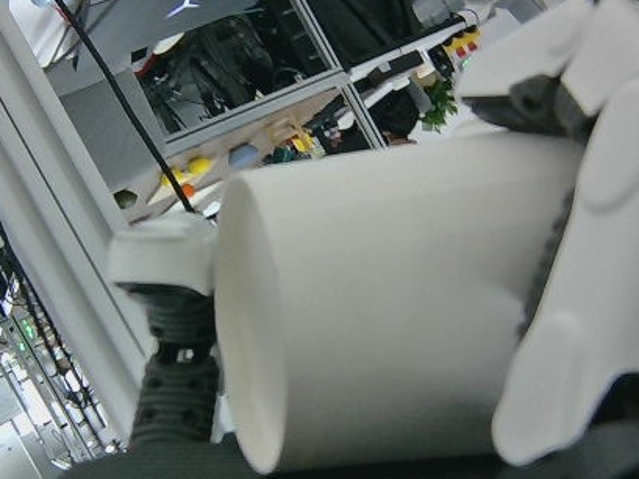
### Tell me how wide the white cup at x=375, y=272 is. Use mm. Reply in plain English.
The white cup at x=375, y=272: about 50 mm.

